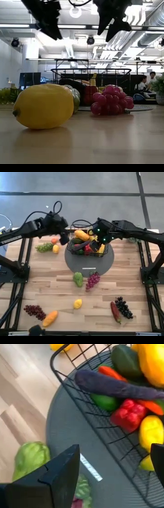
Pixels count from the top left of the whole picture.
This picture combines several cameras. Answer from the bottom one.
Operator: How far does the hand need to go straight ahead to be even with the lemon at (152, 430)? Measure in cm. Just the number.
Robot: 17
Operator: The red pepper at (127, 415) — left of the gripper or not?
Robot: No.
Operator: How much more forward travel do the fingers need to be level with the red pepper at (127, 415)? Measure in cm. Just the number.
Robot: 17
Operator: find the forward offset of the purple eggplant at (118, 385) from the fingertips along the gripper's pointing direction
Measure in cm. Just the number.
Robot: 18
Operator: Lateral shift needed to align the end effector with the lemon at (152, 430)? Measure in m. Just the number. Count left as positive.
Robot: -0.08
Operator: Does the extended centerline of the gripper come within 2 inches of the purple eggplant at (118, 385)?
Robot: Yes.
